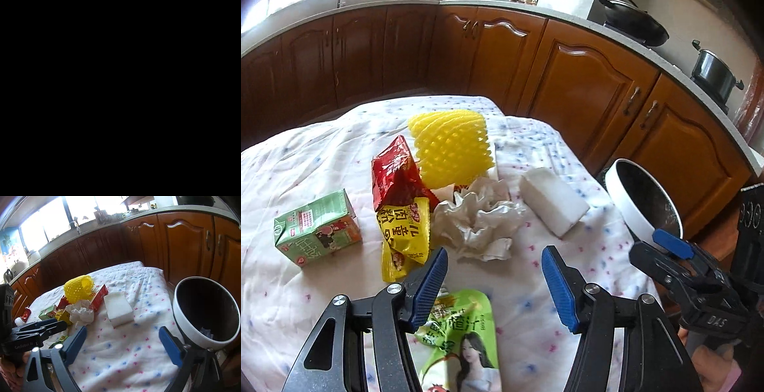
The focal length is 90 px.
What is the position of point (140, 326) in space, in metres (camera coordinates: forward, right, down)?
(0.174, 0.039, 0.063)

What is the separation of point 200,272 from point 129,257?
4.266 ft

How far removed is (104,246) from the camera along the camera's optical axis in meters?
1.342

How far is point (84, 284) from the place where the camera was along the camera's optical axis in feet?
0.788

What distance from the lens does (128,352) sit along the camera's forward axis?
14.3cm

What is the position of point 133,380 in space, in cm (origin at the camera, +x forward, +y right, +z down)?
(10.0, 2.0, 13.4)

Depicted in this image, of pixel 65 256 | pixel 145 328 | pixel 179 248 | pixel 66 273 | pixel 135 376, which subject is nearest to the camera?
pixel 135 376

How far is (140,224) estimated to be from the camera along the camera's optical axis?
768mm

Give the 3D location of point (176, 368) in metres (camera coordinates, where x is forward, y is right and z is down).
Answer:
(0.092, 0.086, 0.113)

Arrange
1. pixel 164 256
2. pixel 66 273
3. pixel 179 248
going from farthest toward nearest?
1. pixel 66 273
2. pixel 164 256
3. pixel 179 248

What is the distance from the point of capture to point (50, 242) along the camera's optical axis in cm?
139.1

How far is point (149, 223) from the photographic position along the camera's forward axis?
63.3 centimetres

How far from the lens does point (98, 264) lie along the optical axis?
1.479 metres

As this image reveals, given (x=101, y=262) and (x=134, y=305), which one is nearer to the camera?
(x=134, y=305)

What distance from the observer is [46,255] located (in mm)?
1088

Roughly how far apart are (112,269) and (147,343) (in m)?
0.484

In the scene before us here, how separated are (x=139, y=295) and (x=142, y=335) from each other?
0.111 m

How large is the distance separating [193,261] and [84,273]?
149.9 centimetres

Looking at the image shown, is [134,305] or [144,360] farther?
[134,305]

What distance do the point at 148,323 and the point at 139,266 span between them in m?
0.407

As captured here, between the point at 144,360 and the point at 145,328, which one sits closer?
the point at 144,360

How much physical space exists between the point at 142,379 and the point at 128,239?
57.58 inches

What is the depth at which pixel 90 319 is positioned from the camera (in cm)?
19.8
